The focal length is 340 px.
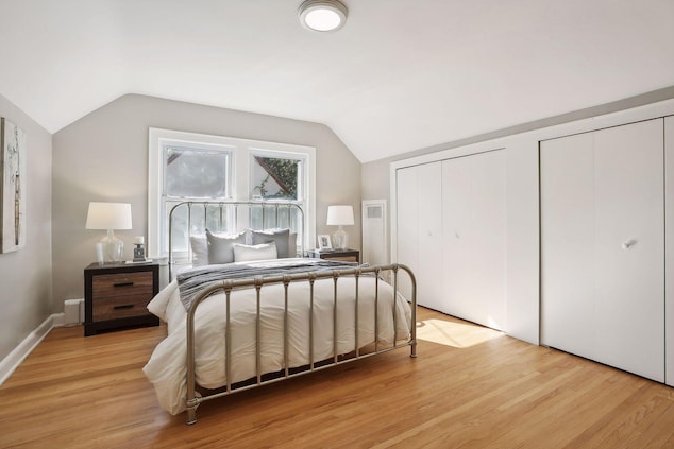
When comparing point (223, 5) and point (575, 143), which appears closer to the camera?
point (223, 5)

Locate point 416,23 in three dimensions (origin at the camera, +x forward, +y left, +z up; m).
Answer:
(2.37, -0.56, 1.41)

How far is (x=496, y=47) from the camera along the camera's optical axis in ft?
8.50

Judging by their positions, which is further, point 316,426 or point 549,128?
point 549,128

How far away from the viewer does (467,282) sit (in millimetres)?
3701

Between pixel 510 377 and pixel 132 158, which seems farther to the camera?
pixel 132 158

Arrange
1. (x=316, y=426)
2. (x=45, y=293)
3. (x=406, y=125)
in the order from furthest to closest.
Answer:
(x=406, y=125) > (x=45, y=293) > (x=316, y=426)

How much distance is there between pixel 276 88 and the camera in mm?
3596

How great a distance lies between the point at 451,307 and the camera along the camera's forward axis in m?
3.89

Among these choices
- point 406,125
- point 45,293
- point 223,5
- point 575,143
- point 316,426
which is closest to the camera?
point 316,426

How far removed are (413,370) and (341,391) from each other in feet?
1.95

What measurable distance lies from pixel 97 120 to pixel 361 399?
12.4ft

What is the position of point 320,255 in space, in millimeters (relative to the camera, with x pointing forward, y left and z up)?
(4309, 209, -394)

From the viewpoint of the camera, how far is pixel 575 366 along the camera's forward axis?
2569mm

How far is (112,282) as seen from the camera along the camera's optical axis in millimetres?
3243

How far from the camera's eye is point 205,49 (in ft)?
9.04

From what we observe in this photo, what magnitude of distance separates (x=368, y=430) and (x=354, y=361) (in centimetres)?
86

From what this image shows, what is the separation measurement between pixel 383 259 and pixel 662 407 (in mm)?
3145

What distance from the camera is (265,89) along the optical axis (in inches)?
142

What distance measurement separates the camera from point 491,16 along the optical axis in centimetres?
225

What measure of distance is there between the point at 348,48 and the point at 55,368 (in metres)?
3.30

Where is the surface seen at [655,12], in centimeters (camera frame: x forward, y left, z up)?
(195, -184, 123)

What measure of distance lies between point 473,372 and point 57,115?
4.17m
